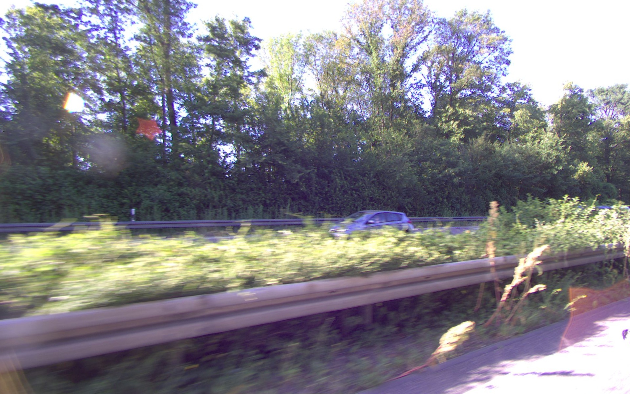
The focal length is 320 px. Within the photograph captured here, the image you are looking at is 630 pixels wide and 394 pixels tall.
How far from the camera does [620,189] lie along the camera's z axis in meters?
56.5

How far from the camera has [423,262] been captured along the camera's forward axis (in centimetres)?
371

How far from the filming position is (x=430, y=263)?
3.77m

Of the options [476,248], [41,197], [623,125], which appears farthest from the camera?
[623,125]

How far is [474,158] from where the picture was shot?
115ft

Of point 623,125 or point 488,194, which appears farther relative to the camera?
point 623,125

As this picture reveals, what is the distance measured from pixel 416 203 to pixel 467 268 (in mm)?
24319

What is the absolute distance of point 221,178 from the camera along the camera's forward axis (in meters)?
19.9

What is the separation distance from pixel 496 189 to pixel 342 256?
35858 millimetres

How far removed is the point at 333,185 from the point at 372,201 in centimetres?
367

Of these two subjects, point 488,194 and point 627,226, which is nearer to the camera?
point 627,226

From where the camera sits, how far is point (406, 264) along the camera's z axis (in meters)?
3.48

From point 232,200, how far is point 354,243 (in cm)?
1713

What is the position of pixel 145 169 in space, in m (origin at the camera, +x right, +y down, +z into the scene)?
(-9.83, -1.63, 18.42)

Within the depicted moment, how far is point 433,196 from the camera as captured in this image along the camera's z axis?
28650mm

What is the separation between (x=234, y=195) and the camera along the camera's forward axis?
19520 mm

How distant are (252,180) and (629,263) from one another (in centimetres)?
1742

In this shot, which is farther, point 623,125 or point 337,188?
point 623,125

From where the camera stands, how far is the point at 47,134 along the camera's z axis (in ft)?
52.2

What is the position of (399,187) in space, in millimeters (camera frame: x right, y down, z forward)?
(7167, -960, 28197)

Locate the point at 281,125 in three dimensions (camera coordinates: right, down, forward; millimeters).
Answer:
(-2009, -3977, 18224)

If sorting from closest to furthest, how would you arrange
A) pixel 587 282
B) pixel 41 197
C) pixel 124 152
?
1. pixel 587 282
2. pixel 41 197
3. pixel 124 152

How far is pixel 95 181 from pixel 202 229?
5.83 meters
